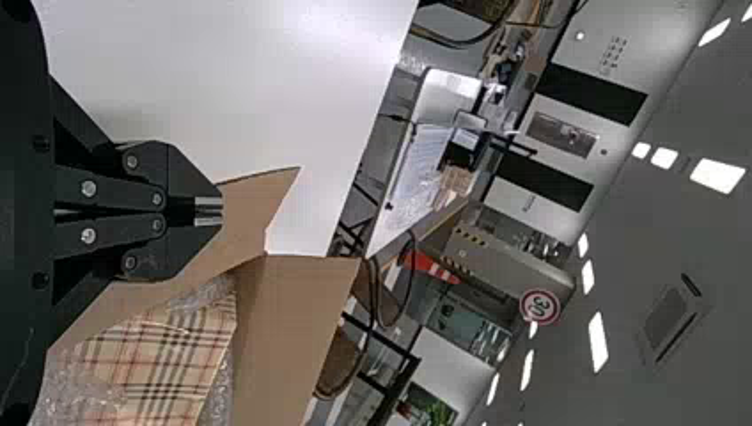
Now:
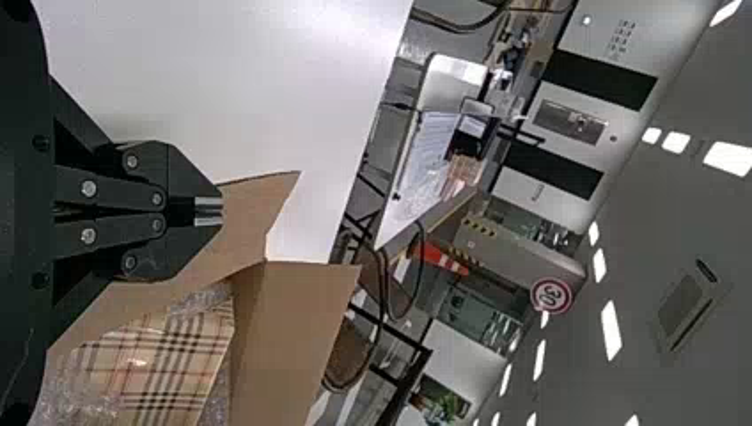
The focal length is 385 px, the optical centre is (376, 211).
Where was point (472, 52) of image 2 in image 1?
[466, 66]
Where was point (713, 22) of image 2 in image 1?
[702, 42]
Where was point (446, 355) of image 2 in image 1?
[434, 364]
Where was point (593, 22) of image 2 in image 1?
[586, 37]
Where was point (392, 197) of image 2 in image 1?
[385, 207]
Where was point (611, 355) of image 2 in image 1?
[597, 367]
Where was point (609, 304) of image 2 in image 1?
[596, 315]
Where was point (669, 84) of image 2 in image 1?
[659, 100]
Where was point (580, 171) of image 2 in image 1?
[571, 183]
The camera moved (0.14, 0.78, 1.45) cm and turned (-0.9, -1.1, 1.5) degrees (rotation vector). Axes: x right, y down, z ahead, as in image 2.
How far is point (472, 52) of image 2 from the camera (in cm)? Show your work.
Same point in image 1: (466, 66)
Lens distortion: small
Corrected for the turn = (466, 66) rotated by (0.9, 1.1, -1.5) degrees = (470, 56)
Parallax in y = 56 − 52 = 4 px, too small to triangulate
Estimated depth ≈ 420.6 cm
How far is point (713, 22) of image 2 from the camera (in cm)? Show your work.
Same point in image 1: (702, 42)
Lens distortion: small
Corrected for the turn = (702, 42) rotated by (0.9, 1.1, -1.5) degrees = (713, 23)
Parallax in y = 23 − 22 = 1 px, too small to triangulate
Estimated depth ≈ 740.4 cm
